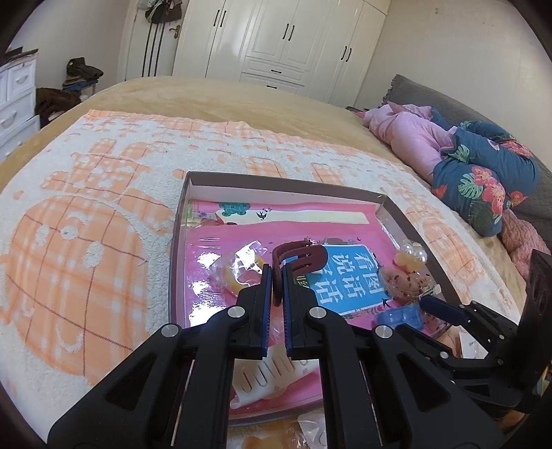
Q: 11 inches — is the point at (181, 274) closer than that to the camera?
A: Yep.
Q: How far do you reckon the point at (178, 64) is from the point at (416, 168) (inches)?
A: ~96.0 inches.
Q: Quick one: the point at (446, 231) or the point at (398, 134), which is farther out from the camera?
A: The point at (398, 134).
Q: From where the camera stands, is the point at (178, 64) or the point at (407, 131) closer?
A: The point at (407, 131).
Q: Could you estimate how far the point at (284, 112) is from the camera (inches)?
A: ~29.2 inches.
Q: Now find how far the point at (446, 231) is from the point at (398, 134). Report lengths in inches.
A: ~22.5 inches.
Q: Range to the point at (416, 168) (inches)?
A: ~27.5 inches.
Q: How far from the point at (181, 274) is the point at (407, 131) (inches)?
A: ~37.4 inches.
